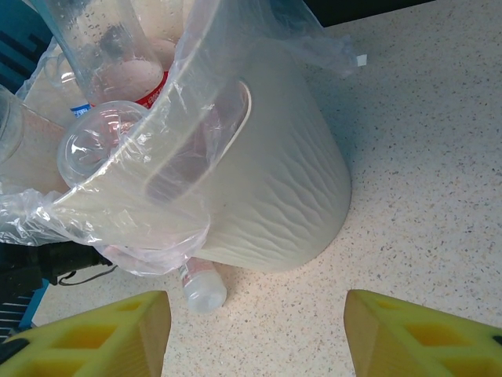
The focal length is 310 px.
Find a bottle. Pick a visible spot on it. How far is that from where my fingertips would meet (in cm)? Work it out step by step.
Where the fingertips would meet: pixel (256, 305), depth: about 9.3 cm
Bottle: pixel (205, 290), depth: about 39.9 cm
Forward = object depth - fingertip depth = 39.9 - 9.3 = 30.6 cm
Right of the fingertips: about -6.3 cm
Down from the fingertips: about 9.4 cm
Distance = sqrt(forward^2 + right^2 + down^2) = sqrt(30.6^2 + (-6.3)^2 + 9.4^2) = 32.6 cm
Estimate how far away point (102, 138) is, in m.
0.194
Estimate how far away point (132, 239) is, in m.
0.197
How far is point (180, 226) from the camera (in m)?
0.200
